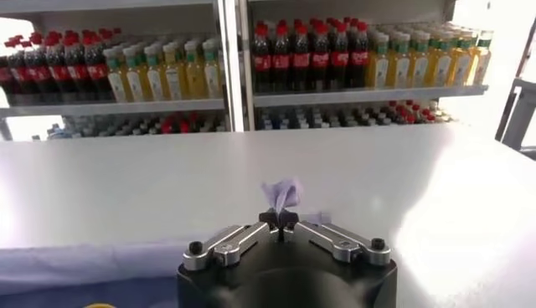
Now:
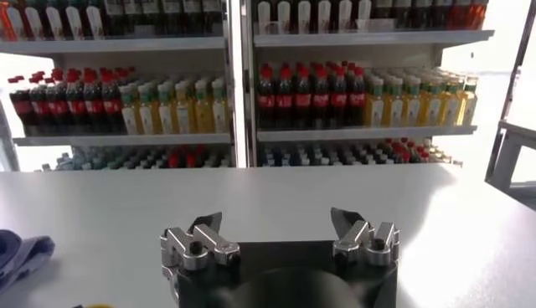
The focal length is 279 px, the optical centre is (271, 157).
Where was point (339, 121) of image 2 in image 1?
[340, 83]
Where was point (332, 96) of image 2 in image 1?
[333, 55]
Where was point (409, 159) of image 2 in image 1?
[414, 121]
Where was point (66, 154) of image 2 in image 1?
[57, 125]
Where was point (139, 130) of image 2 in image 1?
[128, 96]
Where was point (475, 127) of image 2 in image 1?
[486, 87]
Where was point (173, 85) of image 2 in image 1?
[161, 47]
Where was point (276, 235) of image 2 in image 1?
[266, 205]
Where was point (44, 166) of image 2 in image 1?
[34, 138]
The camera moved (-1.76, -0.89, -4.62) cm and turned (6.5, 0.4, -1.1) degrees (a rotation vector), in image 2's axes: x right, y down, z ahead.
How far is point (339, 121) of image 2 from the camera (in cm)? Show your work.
Match in image 1: (340, 83)
Lens distortion: small
Corrected for the turn = (340, 83) rotated by (-6.5, -0.4, 1.1) degrees = (337, 117)
Parallax in y = 117 − 121 = -4 px, too small to triangulate
Depth by eye ≈ 111.5 cm
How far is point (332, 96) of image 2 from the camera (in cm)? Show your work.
Match in image 1: (333, 55)
Lens distortion: small
Corrected for the turn = (333, 55) rotated by (-6.5, -0.4, 1.1) degrees = (330, 91)
Parallax in y = 91 − 96 = -5 px, too small to triangulate
Depth by eye ≈ 108.0 cm
